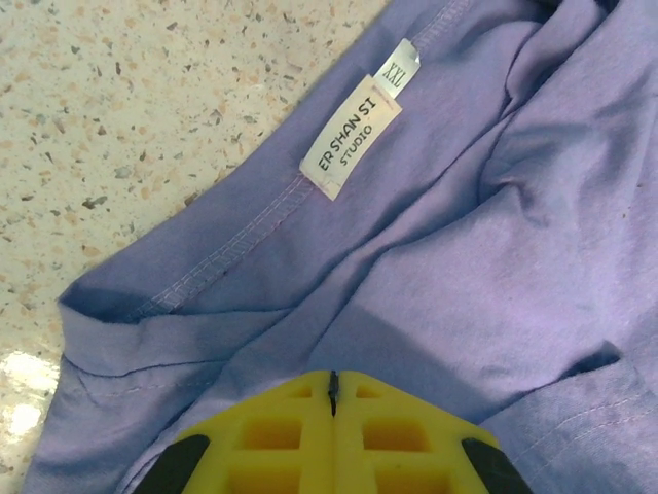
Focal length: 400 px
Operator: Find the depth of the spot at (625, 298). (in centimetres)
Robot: About 17 centimetres
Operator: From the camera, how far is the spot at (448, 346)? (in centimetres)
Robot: About 15 centimetres
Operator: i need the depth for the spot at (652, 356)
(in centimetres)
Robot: About 17 centimetres
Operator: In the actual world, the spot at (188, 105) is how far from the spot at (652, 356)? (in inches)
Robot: About 8 inches
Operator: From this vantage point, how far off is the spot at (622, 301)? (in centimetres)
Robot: About 17 centimetres
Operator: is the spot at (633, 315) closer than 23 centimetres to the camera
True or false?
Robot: True
